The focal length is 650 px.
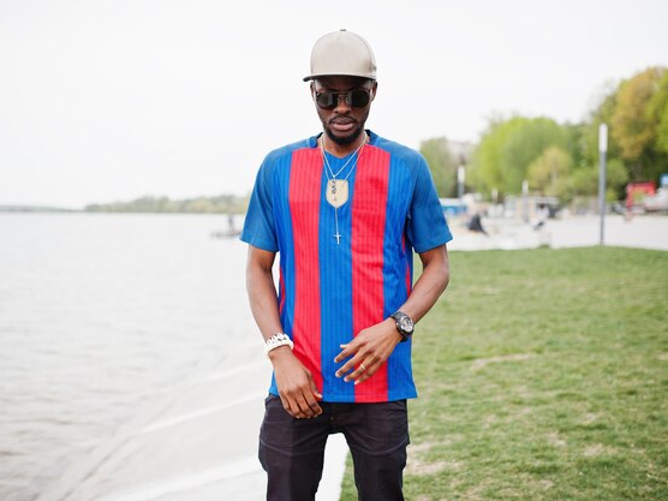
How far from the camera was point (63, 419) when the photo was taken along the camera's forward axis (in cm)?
774

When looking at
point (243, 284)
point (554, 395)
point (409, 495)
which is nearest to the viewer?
point (409, 495)

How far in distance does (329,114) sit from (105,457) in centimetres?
499

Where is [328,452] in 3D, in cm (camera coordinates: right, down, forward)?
(-4, 153, 489)

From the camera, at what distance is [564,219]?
214 ft

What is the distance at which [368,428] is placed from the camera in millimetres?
2351

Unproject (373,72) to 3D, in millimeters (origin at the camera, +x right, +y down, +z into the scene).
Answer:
(143, -650, 2361)

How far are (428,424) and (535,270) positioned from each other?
11911 millimetres

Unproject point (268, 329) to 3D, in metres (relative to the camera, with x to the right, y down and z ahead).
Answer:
(-0.24, 0.30, 2.42)

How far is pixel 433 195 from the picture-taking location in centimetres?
250

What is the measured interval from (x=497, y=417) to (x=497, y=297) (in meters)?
7.27

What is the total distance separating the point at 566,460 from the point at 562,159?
79.4 metres

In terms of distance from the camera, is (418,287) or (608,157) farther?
(608,157)

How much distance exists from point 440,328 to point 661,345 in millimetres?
3167

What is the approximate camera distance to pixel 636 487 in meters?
3.94

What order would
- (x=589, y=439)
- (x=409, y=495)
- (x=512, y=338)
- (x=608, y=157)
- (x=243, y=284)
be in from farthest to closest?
(x=608, y=157)
(x=243, y=284)
(x=512, y=338)
(x=589, y=439)
(x=409, y=495)

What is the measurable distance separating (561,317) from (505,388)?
13.0 ft

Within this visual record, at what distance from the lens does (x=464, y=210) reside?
67.0 m

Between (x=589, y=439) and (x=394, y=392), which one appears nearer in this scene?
(x=394, y=392)

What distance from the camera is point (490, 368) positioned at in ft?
23.4

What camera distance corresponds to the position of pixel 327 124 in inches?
95.6

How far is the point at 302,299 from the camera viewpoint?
2402 mm
